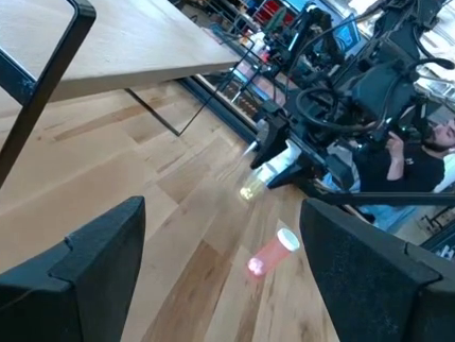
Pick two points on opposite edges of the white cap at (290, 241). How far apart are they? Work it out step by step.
Physical size ≈ 2.7 cm
Edges: (279, 230), (297, 248)
Size in the image = √((297 - 279)² + (248 - 230)²) = 25 px
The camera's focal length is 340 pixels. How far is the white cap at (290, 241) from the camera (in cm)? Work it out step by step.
Distance = focal length × physical size / size in the image = 340 × 2.7 / 25 = 36.7 cm
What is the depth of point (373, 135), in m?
0.53
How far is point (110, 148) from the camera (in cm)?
39.9
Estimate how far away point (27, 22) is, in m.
0.15
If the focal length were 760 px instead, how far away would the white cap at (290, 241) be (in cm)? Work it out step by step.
Distance = focal length × physical size / size in the image = 760 × 2.7 / 25 = 82.1 cm
